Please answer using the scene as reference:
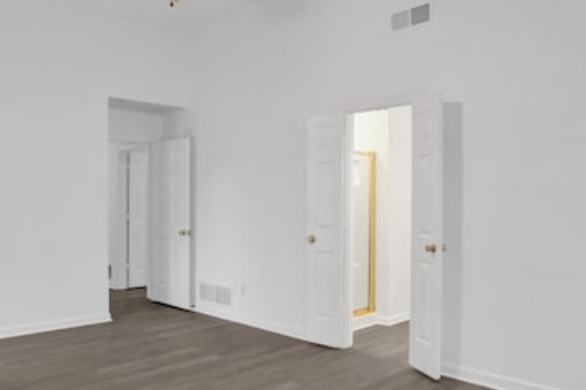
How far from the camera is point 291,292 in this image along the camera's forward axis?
5.48m

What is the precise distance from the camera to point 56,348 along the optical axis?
16.1ft

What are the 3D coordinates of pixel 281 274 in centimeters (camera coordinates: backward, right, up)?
(-558, -12, -86)

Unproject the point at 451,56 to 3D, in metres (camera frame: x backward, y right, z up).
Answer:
(-4.25, 1.26, 1.11)

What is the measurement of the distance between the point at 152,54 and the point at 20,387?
4134 mm

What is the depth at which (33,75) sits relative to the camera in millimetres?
5541

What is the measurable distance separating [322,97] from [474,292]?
2.38 metres

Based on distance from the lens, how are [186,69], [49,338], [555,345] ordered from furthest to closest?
[186,69] > [49,338] > [555,345]

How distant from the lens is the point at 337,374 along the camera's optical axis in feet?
13.8

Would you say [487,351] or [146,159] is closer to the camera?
[487,351]

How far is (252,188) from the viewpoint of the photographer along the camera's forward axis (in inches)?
233

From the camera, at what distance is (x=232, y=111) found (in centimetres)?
621

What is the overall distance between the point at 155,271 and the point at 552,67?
216 inches

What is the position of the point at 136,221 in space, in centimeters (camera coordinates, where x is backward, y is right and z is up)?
(-842, -253, -43)

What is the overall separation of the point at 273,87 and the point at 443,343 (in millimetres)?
3160

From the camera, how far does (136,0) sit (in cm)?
572

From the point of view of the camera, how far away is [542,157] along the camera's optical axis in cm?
373

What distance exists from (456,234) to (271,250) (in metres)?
2.17

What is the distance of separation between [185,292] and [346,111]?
3225 mm

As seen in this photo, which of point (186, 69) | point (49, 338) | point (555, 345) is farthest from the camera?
point (186, 69)

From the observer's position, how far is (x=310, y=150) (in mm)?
5219

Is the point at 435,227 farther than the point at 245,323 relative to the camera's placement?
No

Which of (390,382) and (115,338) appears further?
(115,338)
